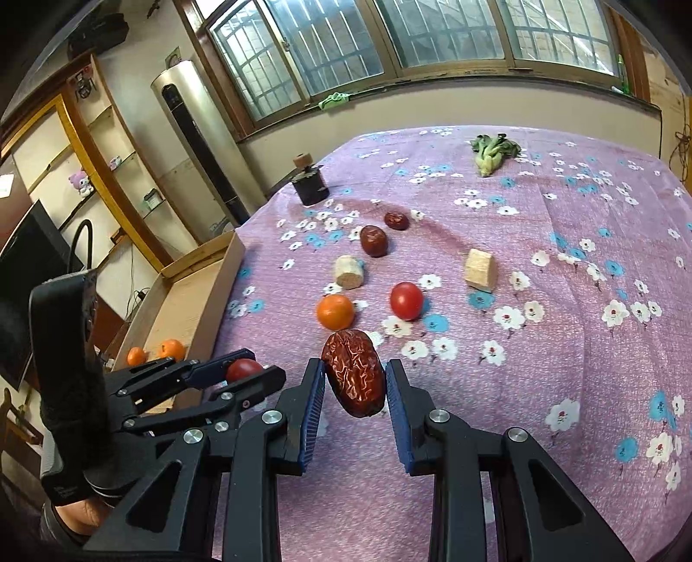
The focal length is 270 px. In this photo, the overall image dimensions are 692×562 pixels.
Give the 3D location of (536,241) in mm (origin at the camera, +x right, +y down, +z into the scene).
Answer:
(183, -57, 217)

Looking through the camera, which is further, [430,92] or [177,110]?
[177,110]

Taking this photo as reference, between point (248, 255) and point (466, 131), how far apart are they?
0.557m

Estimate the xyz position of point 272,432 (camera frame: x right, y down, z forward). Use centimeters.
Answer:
(-2.5, 4.2, 7.2)

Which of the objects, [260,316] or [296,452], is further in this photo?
[260,316]

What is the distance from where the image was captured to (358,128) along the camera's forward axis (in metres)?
1.307

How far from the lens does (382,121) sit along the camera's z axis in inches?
47.54

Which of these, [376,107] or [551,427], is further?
[376,107]

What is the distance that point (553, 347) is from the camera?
0.153m

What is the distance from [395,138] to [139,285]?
212.6 centimetres

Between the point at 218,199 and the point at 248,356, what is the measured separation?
6.760 ft

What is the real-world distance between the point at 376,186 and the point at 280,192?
0.227m

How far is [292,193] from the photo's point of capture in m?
0.524

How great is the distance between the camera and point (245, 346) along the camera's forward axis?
272 millimetres

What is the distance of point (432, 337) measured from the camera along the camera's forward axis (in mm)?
205

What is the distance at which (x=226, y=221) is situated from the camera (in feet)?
6.821

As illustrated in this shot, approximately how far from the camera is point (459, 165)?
1.284ft

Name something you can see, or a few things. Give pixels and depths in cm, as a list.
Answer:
- tower fan (194, 143): 141.4 cm
- wrinkled red date (354, 372): 11.5 cm
